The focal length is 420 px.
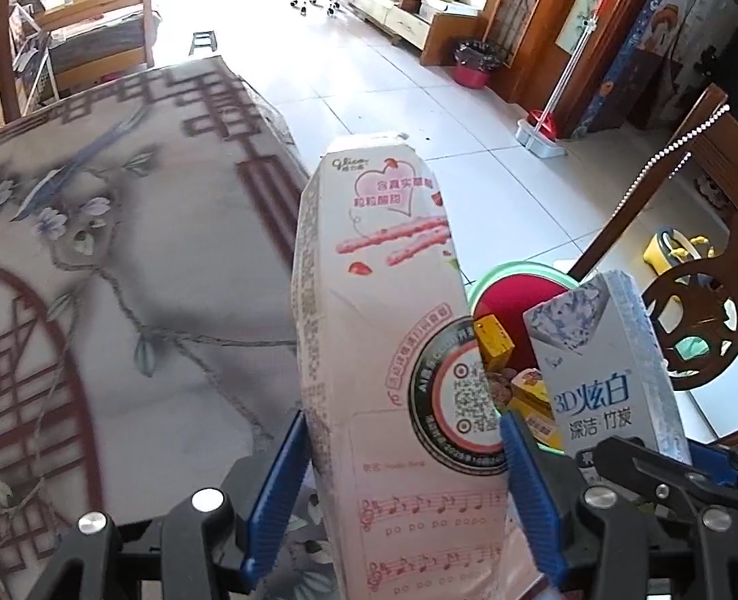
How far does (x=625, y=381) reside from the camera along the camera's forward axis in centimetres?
14.4

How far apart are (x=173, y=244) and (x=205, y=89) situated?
26.0 cm

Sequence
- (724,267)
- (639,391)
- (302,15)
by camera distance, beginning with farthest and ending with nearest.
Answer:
(302,15)
(724,267)
(639,391)

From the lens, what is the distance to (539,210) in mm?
1645

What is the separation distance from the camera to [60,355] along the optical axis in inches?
9.65

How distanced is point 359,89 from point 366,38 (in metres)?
0.80

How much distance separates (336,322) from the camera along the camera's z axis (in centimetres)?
10.4

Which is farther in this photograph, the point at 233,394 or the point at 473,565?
the point at 233,394

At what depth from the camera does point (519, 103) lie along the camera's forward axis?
2.16 metres

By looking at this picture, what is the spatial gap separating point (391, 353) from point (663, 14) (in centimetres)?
268.0

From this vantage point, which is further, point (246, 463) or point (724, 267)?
point (724, 267)

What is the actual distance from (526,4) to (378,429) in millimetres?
2541

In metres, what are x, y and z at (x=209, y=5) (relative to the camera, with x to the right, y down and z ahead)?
(-1.286, -2.272, 2.467)

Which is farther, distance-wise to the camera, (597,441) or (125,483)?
(125,483)

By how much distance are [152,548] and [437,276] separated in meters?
0.09

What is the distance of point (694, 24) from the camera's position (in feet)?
5.45

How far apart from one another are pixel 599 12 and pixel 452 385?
2257mm

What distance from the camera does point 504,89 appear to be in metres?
2.17

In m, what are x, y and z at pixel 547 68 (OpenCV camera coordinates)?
(0.952, -1.297, 1.900)

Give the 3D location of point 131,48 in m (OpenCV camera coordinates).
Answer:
(-1.161, -1.196, 1.489)

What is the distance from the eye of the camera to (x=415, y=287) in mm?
106

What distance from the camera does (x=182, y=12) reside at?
2.34 metres

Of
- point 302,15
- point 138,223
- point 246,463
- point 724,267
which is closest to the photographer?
point 246,463
